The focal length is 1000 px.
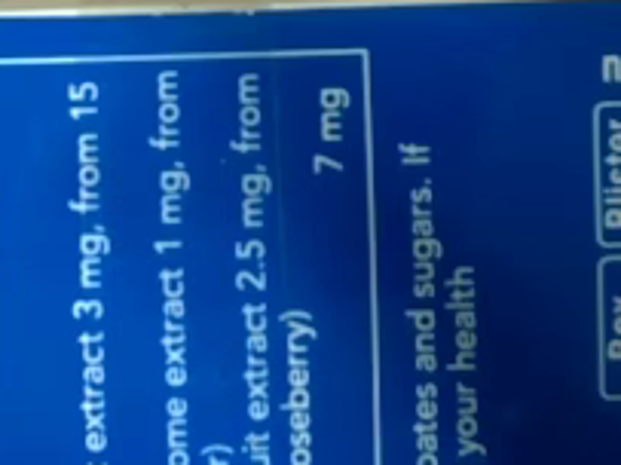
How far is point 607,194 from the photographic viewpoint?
63 mm

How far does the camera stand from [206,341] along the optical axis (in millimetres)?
62

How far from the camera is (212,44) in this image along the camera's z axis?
5.9 centimetres

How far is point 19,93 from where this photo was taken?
0.059m

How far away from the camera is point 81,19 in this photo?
58 mm

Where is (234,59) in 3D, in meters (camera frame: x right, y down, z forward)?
(-0.005, -0.011, 0.059)

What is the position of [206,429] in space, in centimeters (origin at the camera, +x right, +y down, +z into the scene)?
(-0.7, 1.2, 6.2)

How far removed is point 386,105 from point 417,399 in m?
0.018

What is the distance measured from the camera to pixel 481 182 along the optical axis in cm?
6.2

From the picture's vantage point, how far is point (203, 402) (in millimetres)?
62

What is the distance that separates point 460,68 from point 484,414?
0.021 metres

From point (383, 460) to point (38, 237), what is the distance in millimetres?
25

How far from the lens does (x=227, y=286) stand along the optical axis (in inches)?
2.41

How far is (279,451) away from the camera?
0.207 feet

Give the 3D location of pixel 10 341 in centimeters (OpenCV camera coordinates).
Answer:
(-1.8, 0.7, 6.0)
